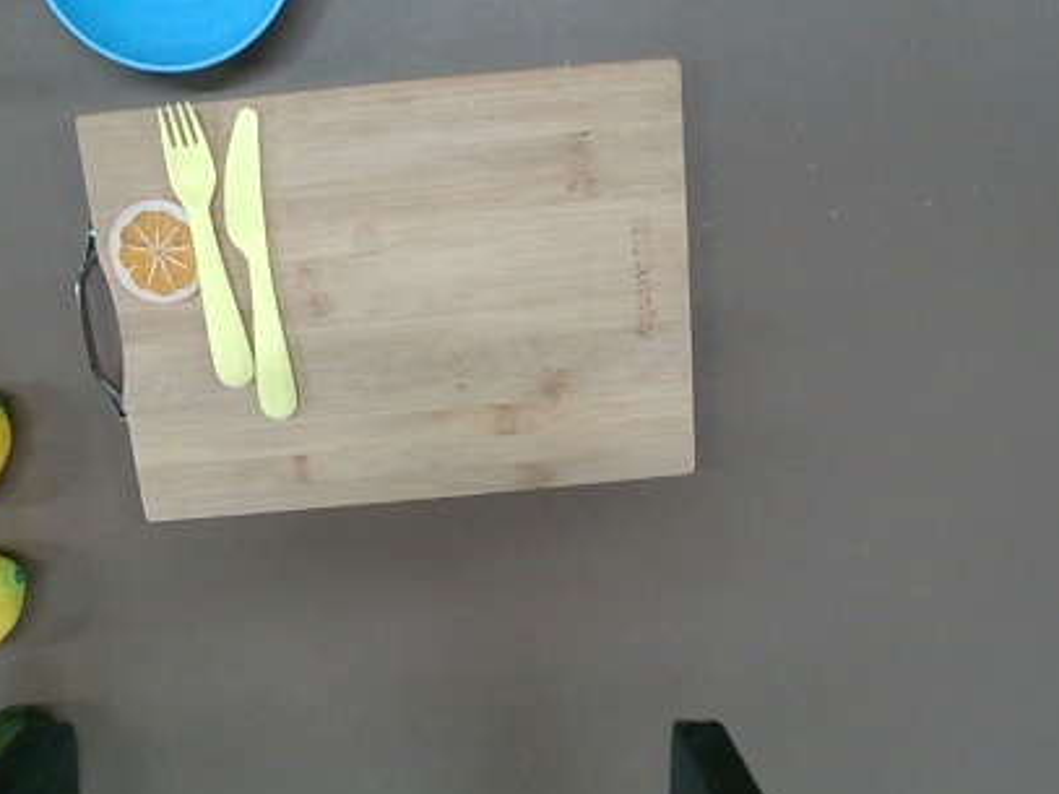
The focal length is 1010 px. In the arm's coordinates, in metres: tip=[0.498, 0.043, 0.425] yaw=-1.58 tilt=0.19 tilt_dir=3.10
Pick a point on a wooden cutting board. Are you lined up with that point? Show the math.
Wooden cutting board: at (459, 285)
Spot straight below the gripper: (424, 272)
Offset right in the image ≈ 0.019 m
Offset up in the image ≈ -0.008 m
Image right, in the arm's axes = (cos(yaw), sin(yaw)) = (cos(-1.58), sin(-1.58)) = (-0.009, -1.000)
Image up, in the arm's axes = (-sin(yaw), cos(yaw)) = (1.000, -0.009)
Move = offset right × image right + offset up × image up = 0.019 × (-0.009, -1.000) + (-0.008) × (1.000, -0.009) = (-0.008, -0.019) m
Target = tip + move = (0.498, 0.043) + (-0.008, -0.019) = (0.490, 0.024) m
Length of the move = √((-0.008)² + (-0.019)²) = 0.021 m
Lined up (within 0.02 m)? 0.021 ≥ 0.02, so no
